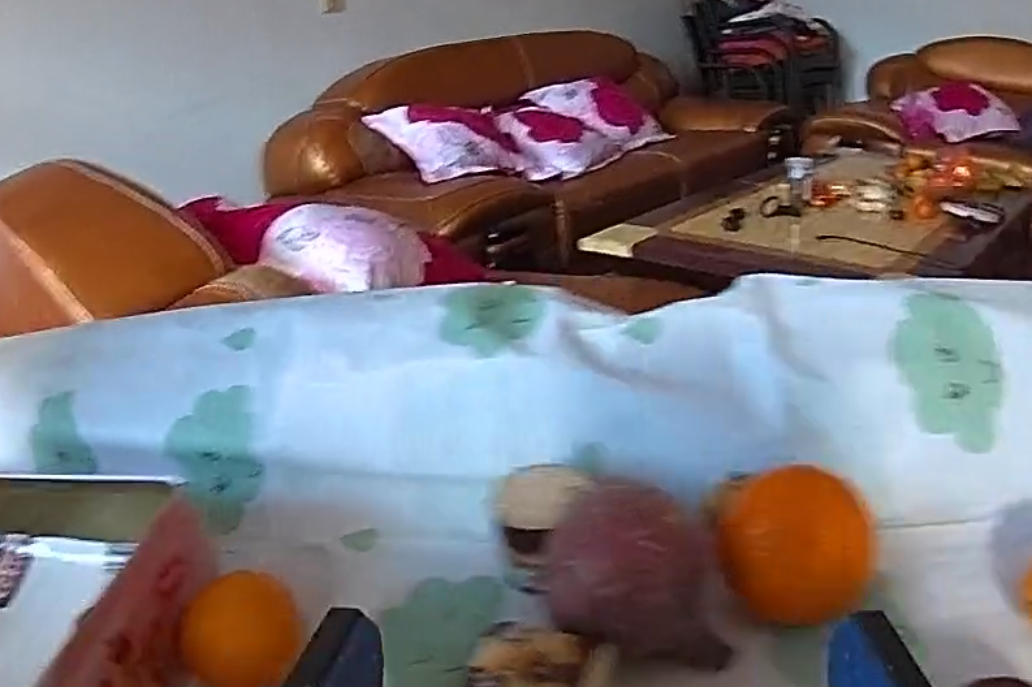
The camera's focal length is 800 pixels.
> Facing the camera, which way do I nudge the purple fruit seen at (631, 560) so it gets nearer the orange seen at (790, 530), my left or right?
Left
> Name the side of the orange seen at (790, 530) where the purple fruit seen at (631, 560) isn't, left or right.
Right
